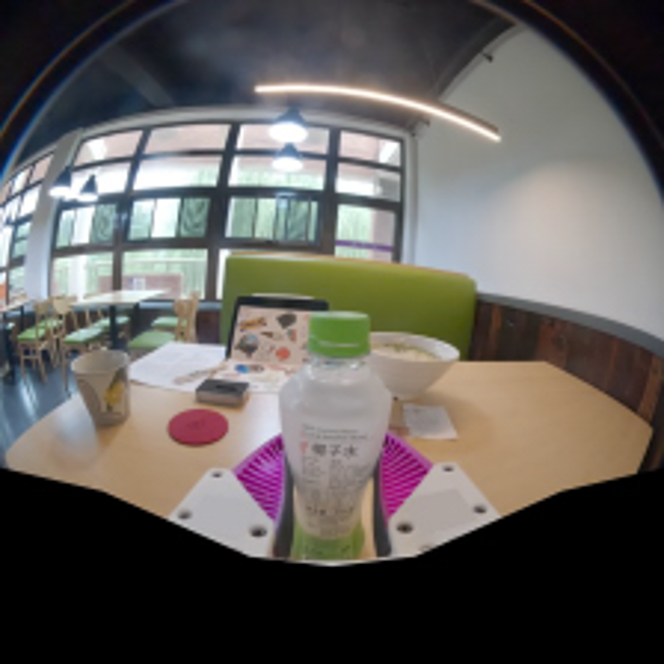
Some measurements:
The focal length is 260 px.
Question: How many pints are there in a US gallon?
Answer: 8 pints

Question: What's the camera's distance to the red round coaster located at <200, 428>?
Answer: 1.0 feet.

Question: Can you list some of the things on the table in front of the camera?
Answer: Bottle, cup, bowl, coaster, papers, laptop

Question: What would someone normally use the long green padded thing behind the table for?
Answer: It is a bench seat with a backrest, used for sitting at the table.

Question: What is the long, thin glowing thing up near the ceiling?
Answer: It is a linear light fixture.

